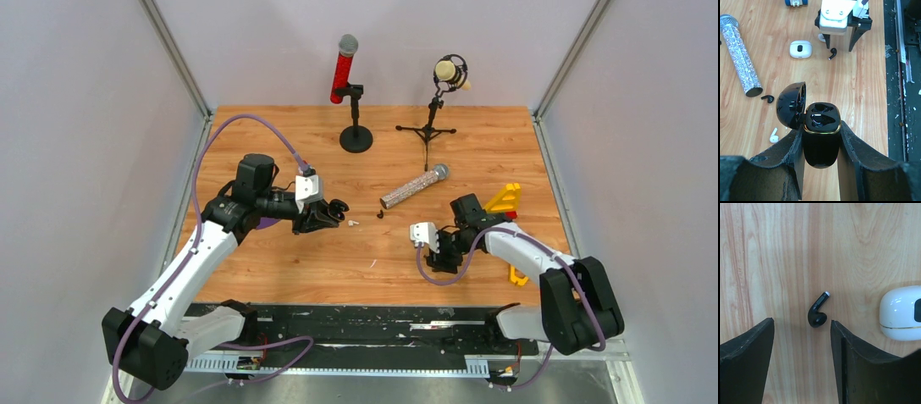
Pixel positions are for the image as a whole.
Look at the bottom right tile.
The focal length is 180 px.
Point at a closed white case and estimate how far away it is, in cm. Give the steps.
Location: (914, 312)
Edge pixels: (914, 286), (914, 340)
Size in the image = 340 − 286 = 54 px
True size ≈ 4.3 cm
Distance = focal length × true size / size in the image = 180 × 4.3 / 54 = 14.3 cm
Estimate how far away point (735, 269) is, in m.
0.148
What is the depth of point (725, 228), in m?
0.140
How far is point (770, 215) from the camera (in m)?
0.139
